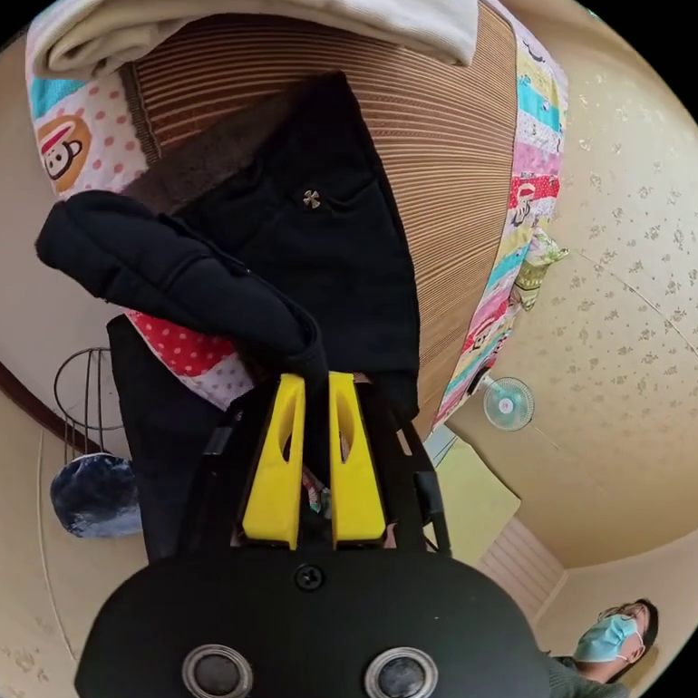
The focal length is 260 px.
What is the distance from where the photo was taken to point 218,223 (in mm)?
213

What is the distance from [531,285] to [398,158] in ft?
3.750

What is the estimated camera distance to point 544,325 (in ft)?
4.295

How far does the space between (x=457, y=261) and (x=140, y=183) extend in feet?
2.010

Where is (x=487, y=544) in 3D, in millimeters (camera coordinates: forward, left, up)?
(1828, -1412, -1812)

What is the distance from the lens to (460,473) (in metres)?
2.243

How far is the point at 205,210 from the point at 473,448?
9.465 feet

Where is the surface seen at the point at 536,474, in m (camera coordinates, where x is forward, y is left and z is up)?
(1.802, -1.735, -1.056)

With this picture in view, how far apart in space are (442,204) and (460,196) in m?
0.070

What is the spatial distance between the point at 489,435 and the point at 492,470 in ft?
1.698

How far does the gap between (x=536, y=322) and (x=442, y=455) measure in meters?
1.591

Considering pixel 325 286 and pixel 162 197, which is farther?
pixel 325 286

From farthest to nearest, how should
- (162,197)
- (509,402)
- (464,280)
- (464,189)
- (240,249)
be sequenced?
(509,402) → (464,280) → (464,189) → (240,249) → (162,197)

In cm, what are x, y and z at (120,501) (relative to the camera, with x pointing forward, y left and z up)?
(36.4, 52.4, -34.1)

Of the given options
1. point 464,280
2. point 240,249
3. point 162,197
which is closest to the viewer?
point 162,197

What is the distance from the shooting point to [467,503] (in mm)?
2081

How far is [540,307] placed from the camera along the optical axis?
4.191 ft

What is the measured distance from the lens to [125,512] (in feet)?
1.264

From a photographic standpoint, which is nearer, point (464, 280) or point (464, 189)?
point (464, 189)

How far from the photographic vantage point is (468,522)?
6.482 ft

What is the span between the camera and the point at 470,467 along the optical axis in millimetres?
2276

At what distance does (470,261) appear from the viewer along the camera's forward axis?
628 mm

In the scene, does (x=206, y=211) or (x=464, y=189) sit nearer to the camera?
(x=206, y=211)
